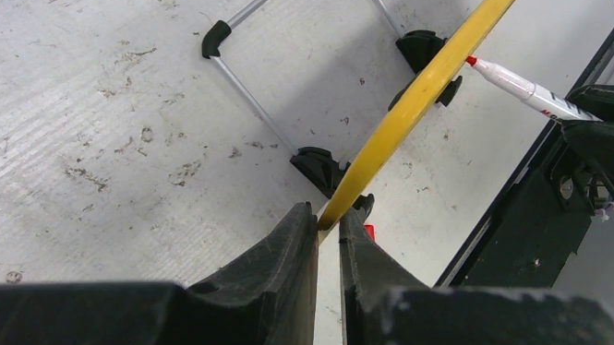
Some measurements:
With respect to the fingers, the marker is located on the right.
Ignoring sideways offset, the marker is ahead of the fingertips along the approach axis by 5.6 centimetres.
